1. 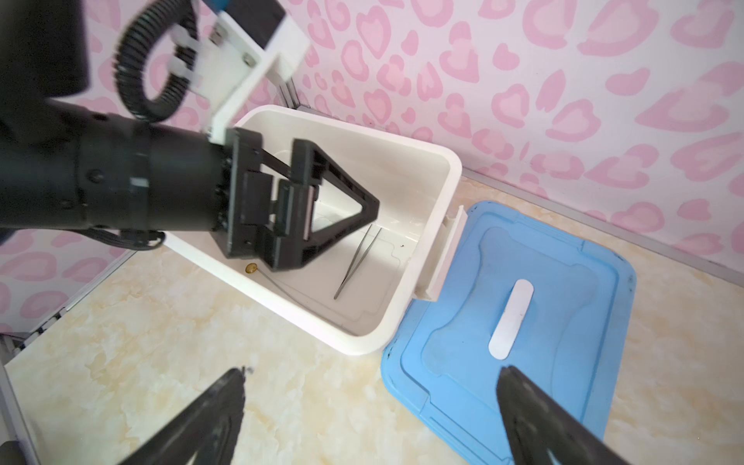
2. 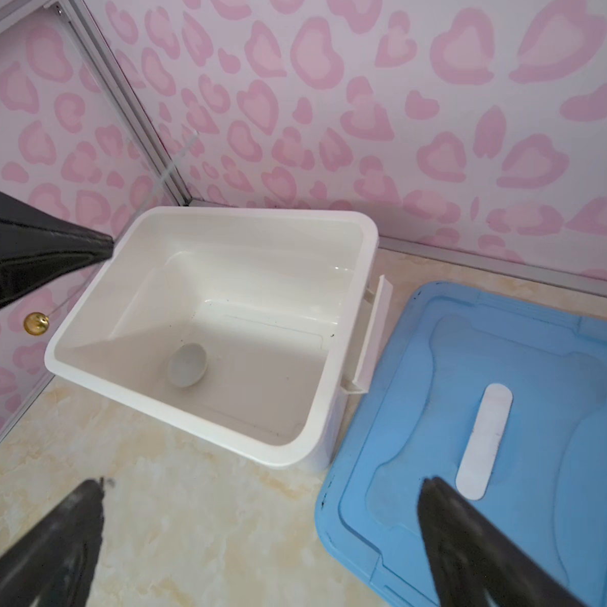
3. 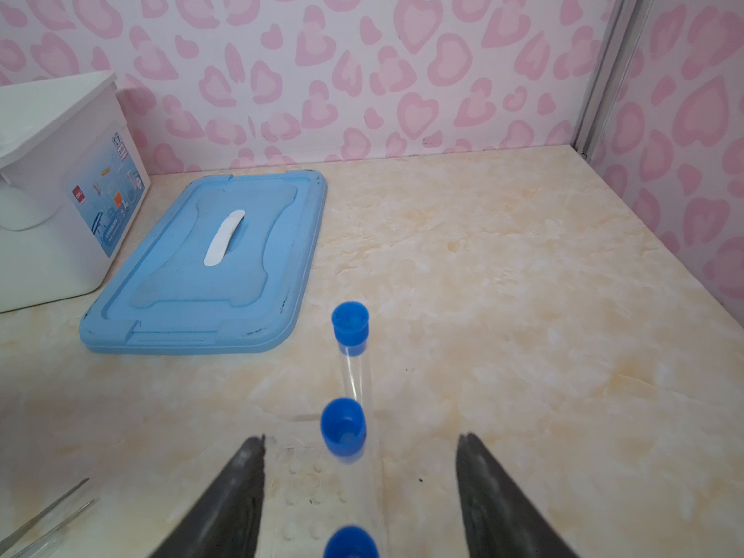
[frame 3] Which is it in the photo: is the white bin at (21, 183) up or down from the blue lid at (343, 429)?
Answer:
up
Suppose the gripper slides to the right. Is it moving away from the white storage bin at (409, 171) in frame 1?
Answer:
no
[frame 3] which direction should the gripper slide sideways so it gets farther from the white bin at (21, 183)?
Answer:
right
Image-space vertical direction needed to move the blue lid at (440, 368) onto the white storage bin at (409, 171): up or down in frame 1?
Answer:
up
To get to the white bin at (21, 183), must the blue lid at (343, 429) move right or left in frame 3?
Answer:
left
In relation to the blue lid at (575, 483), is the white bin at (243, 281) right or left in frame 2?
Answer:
left
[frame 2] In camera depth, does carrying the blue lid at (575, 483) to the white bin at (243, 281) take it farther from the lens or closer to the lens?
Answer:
farther
